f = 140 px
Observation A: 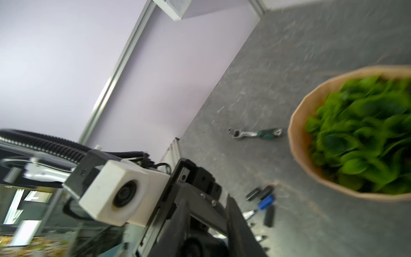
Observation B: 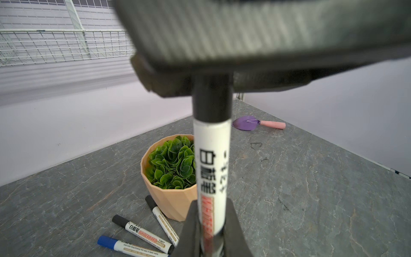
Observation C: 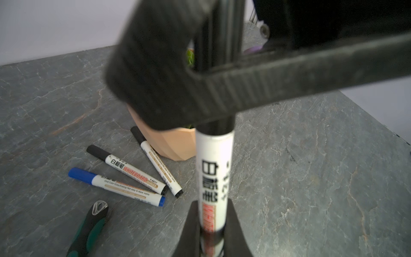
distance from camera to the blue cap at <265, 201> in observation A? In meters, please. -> 0.304 m
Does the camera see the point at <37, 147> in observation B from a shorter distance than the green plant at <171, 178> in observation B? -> no
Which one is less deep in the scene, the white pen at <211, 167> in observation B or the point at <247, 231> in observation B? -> the white pen at <211, 167> in observation B
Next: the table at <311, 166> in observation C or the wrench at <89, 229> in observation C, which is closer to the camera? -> the wrench
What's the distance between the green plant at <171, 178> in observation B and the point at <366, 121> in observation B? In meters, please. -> 0.629 m
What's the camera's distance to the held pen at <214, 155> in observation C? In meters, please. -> 0.055 m
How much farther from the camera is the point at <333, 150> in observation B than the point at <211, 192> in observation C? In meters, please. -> 0.430 m
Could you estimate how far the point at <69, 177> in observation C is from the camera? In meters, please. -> 0.202 m
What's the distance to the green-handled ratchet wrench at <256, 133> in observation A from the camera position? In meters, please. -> 0.400 m
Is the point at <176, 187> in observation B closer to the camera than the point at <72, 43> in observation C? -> yes
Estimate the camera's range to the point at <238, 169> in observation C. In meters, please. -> 0.264 m
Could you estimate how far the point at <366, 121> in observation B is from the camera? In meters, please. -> 0.472 m
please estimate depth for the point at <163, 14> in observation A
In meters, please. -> 0.561 m
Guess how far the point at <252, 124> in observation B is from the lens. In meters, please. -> 0.565 m
